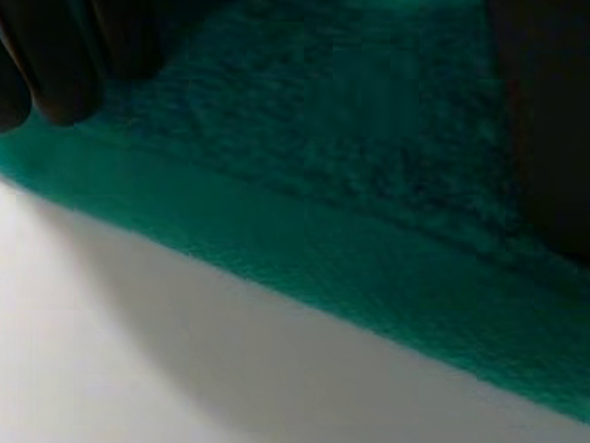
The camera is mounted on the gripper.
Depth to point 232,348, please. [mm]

120mm from the camera.

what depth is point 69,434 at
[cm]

12.3cm.

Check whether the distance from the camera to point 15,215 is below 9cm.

no

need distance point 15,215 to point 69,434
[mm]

Around 57mm.

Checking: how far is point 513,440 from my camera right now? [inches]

4.0in.

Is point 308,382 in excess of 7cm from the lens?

yes

